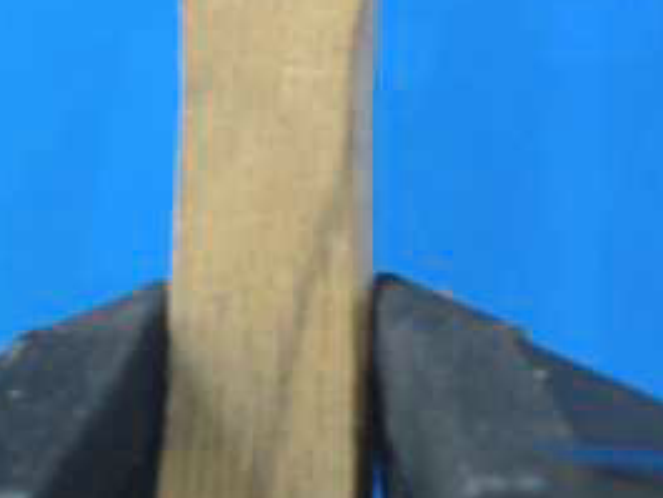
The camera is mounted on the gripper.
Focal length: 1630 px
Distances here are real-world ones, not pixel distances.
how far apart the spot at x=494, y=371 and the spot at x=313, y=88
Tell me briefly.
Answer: Best guess: 1.6 inches.
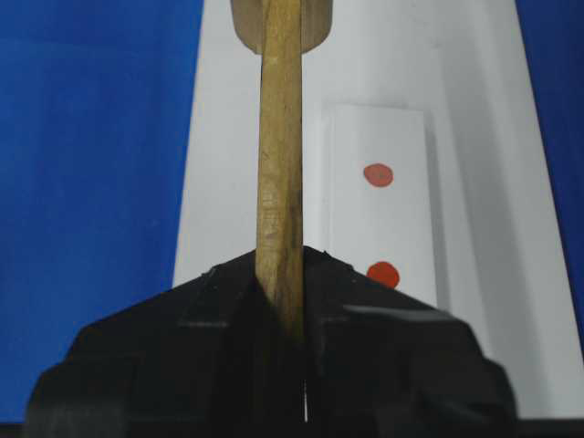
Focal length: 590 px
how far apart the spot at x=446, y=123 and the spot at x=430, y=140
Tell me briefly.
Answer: Best guess: 0.7 inches.
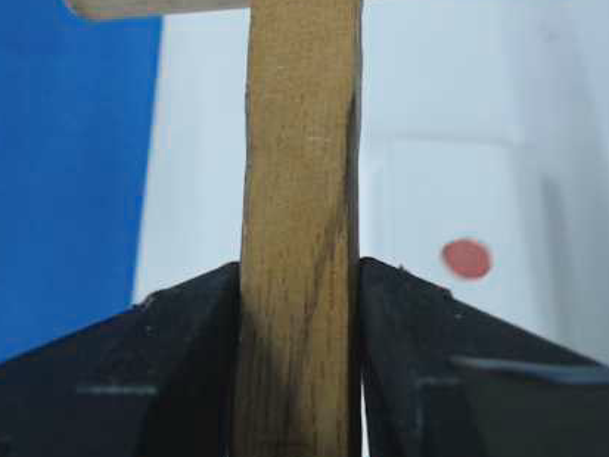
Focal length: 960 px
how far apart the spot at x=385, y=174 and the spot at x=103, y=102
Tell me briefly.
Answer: Best guess: 4.6 inches.
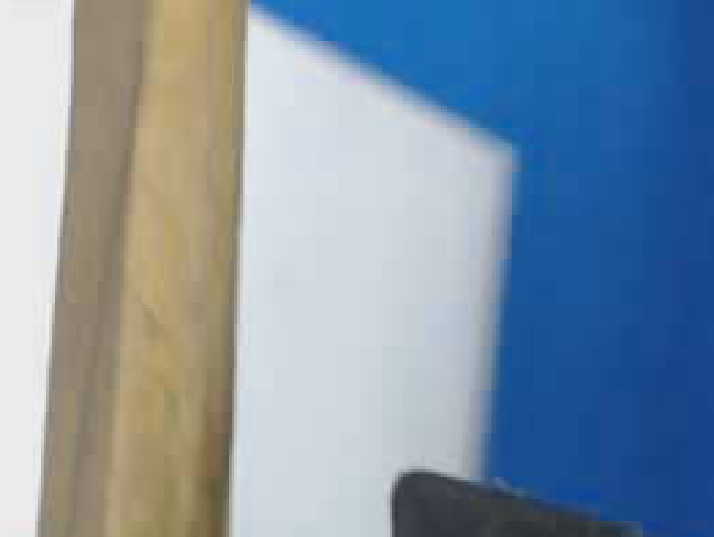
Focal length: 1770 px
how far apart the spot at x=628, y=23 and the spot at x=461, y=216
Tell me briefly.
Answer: Best guess: 4.8 inches.
